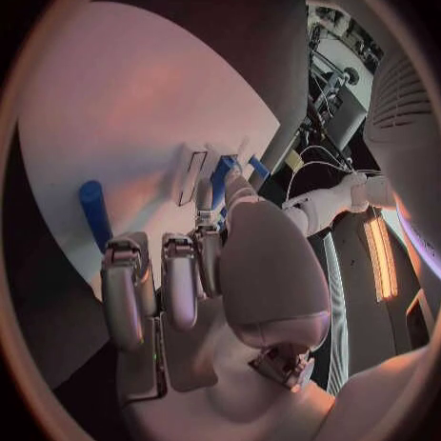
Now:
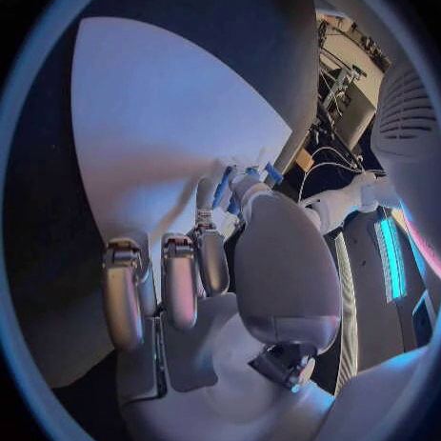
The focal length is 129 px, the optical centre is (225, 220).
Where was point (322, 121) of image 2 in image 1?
[312, 121]
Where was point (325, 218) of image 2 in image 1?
[313, 218]
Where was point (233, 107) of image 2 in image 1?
[205, 81]
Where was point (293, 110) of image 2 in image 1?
[281, 100]
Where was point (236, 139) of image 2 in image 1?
[211, 122]
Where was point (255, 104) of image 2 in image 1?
[234, 83]
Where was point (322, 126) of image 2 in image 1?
[312, 126]
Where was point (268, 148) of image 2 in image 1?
[252, 139]
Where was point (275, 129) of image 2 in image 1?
[260, 118]
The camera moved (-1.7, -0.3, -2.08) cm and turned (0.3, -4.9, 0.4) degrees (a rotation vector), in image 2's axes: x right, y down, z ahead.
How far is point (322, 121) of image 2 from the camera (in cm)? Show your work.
Same point in image 1: (312, 121)
Lens distortion: too large to triangulate
Depth by eye ≈ 52.3 cm
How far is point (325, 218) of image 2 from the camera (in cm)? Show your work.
Same point in image 1: (313, 218)
Lens distortion: too large to triangulate
Depth by eye ≈ 34.4 cm
